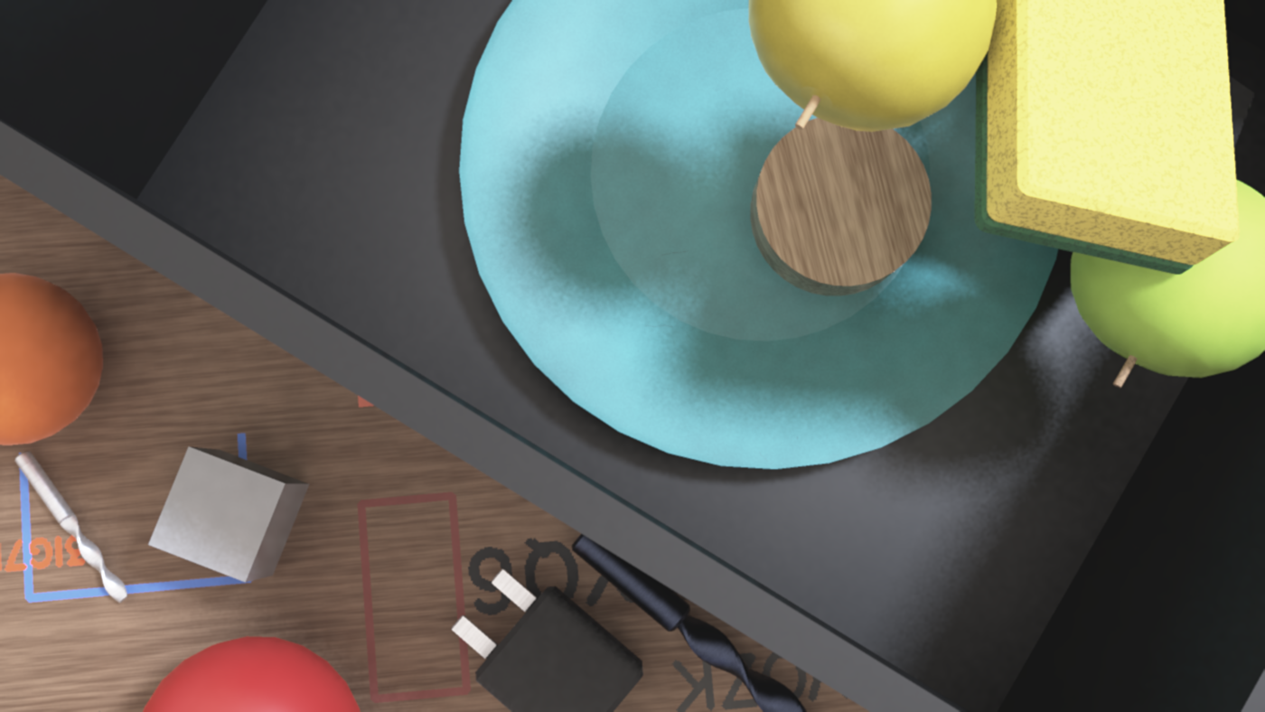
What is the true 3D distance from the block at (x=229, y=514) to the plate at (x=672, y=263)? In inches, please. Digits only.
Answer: 7.3
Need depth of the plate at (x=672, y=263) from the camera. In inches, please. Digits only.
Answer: 20.2
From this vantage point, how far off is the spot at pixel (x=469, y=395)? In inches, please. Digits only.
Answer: 20.2
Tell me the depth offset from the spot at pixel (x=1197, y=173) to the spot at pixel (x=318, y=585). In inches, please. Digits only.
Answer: 5.7
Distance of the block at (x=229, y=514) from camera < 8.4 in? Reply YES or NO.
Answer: NO
